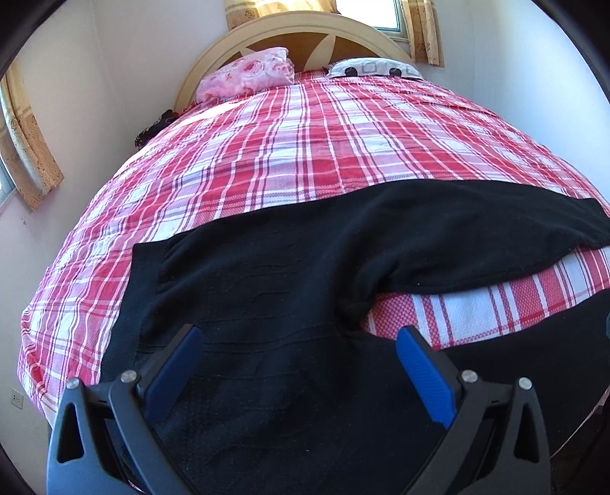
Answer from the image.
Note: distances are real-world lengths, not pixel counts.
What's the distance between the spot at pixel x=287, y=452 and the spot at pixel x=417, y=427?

I get 82 mm.

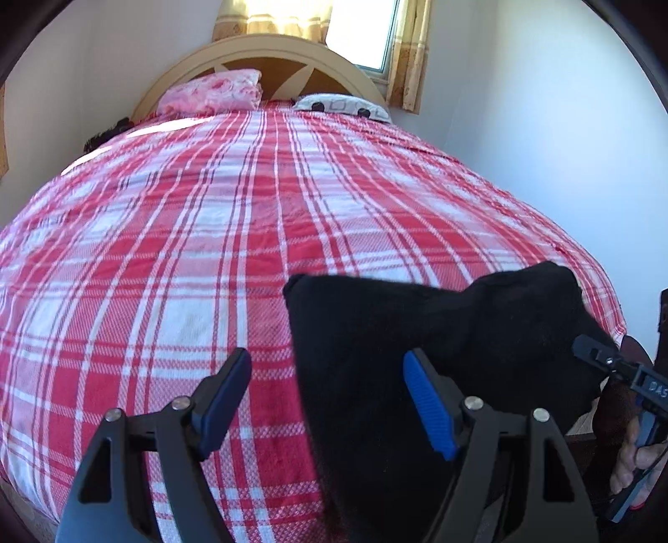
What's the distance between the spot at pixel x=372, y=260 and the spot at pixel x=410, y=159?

I get 572 mm.

